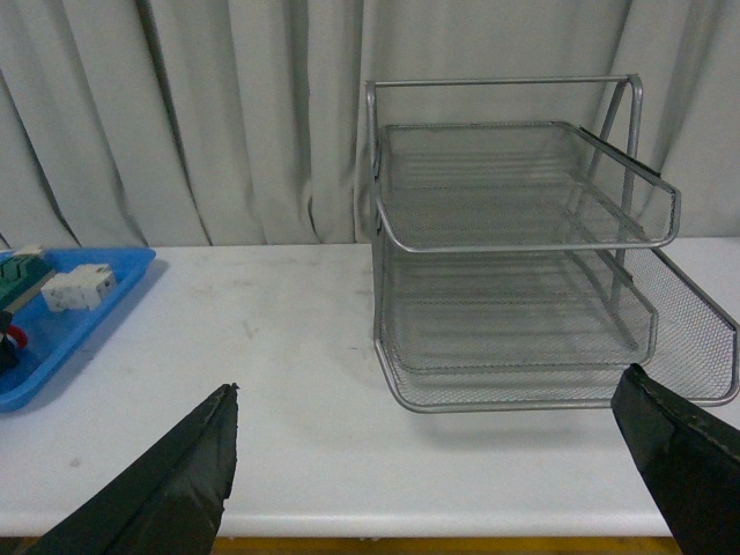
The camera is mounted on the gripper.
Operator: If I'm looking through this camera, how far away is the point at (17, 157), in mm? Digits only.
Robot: 662
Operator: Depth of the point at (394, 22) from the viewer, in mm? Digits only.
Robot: 575
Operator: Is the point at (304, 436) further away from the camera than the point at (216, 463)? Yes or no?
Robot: Yes.
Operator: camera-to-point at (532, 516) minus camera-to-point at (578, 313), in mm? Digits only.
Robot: -218
